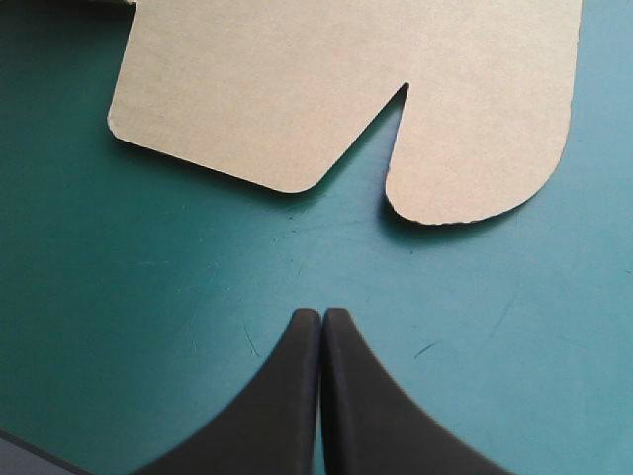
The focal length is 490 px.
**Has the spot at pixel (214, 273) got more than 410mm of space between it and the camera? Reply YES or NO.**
NO.

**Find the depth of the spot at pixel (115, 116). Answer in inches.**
About 11.1in.

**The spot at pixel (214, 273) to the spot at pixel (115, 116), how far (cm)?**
About 11.4cm.

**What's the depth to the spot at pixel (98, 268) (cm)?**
About 24.4cm.

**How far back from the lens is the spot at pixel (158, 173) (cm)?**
About 26.9cm.

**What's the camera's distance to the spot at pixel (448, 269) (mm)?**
About 246mm.

